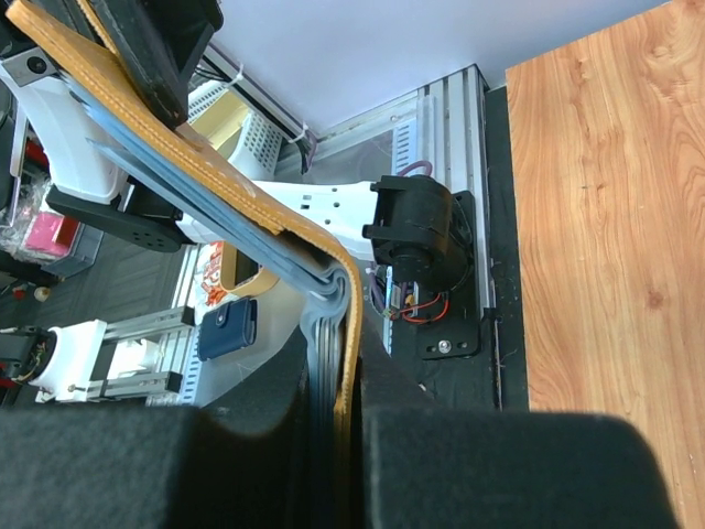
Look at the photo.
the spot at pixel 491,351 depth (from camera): 474 millimetres
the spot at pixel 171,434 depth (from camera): 33 millimetres
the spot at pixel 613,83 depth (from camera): 511 millimetres
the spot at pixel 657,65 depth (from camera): 489 millimetres
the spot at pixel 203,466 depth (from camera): 37 millimetres
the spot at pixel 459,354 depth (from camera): 483 millimetres
